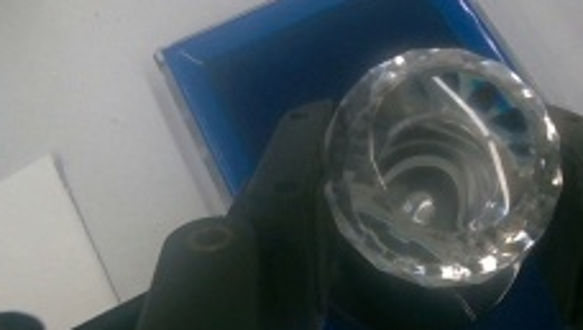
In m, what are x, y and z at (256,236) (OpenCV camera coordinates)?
(-0.004, 0.009, 0.075)

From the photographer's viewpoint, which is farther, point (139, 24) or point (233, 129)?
point (139, 24)

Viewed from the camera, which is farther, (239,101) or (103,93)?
(103,93)

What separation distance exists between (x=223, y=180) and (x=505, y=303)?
76 millimetres

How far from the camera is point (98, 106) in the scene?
172 mm

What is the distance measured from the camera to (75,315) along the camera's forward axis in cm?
15.4

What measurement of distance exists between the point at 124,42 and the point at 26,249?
0.211 feet

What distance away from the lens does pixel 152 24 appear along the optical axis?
17.8 cm

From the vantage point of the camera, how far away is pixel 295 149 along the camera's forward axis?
88 millimetres

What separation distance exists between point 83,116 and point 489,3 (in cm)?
12.8

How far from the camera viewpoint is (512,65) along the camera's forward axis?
146 mm

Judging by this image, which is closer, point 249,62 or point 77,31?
point 249,62

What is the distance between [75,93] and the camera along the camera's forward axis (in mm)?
174

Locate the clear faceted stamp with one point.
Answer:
(441, 165)

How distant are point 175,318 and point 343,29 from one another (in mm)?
111

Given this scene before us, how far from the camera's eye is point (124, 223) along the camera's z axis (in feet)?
0.525

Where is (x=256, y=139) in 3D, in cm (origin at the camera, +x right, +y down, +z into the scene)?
(-0.8, -0.7, 14.8)

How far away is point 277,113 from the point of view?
0.149m
